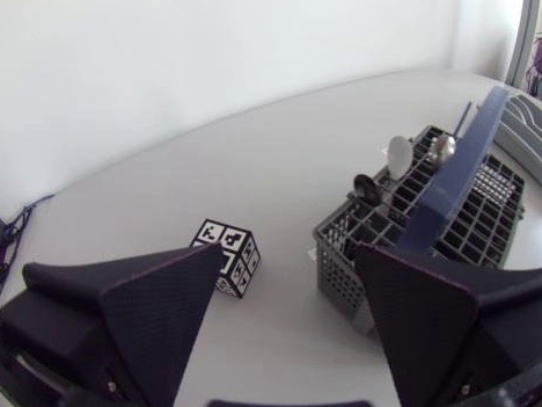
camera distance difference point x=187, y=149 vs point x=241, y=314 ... 21.8 cm
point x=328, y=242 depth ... 21.0 cm
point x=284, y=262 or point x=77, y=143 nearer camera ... Point x=284, y=262
